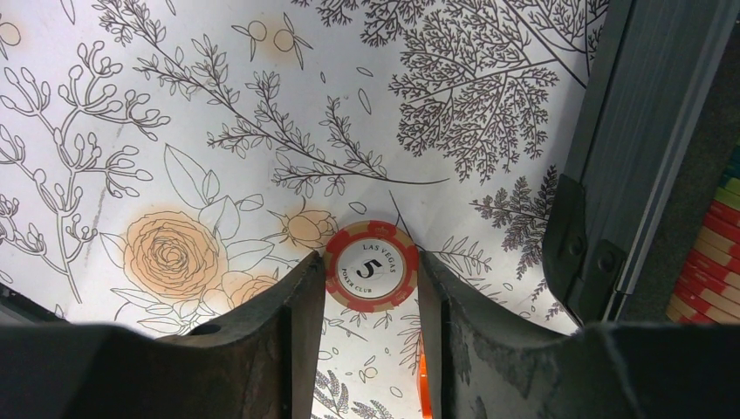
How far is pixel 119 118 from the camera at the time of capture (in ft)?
0.430

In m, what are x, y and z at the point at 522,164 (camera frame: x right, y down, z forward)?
(0.055, -0.018, 0.140)

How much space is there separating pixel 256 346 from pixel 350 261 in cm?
8.7

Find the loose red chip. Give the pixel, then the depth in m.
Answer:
(371, 277), 0.152 m

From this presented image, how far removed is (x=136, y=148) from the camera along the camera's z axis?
13.5 centimetres

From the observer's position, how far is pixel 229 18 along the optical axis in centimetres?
12.2

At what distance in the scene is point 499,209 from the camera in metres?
0.146

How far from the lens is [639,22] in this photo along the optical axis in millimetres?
101

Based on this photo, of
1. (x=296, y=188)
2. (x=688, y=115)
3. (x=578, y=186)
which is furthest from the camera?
(x=296, y=188)

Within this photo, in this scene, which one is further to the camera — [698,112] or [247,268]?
[247,268]

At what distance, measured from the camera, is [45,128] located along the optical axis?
132mm

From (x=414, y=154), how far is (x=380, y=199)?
0.068 ft

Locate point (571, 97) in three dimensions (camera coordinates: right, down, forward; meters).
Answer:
(0.070, -0.041, 0.133)

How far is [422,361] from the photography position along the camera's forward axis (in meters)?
0.166

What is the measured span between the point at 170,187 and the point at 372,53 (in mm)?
88

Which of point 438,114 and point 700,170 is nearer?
point 700,170

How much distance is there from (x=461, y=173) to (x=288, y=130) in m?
0.065

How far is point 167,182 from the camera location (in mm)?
139
